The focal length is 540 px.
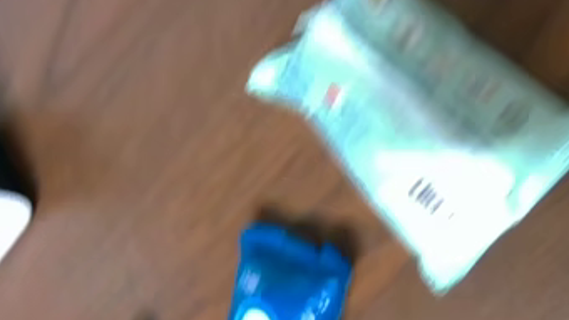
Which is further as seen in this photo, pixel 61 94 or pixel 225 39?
pixel 61 94

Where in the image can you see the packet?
(427, 109)

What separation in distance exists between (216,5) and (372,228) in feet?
0.495

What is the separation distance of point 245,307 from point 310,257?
3.7cm

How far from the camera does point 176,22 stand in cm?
32.3

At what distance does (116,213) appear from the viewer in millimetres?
340

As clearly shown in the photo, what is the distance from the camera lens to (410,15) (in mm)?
232

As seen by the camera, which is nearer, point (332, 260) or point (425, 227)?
point (425, 227)

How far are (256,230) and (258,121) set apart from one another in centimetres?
5.7

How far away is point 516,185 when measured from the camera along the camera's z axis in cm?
18.6

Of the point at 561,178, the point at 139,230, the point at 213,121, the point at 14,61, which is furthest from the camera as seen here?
the point at 14,61

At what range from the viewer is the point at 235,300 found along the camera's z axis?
0.250 meters

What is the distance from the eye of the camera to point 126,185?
33.7 centimetres

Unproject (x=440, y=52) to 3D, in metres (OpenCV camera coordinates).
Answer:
(0.064, -0.044, 0.219)

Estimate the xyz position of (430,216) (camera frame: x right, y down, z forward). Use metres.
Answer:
(0.057, 0.022, 0.205)

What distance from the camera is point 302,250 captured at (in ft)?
0.796

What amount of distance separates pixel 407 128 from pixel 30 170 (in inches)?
11.38

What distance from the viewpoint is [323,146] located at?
0.840 ft
